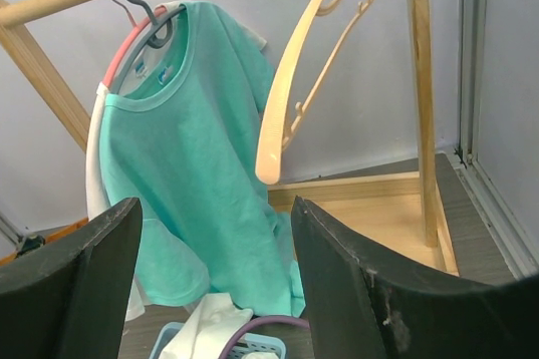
find the forward offset of the teal t-shirt @ (x=198, y=183) from the fingertips along the approach axis Answer: 24.5 cm
Left/right offset of the teal t-shirt @ (x=198, y=183) with respect to the end effector? Answer: Left: 3.1 cm
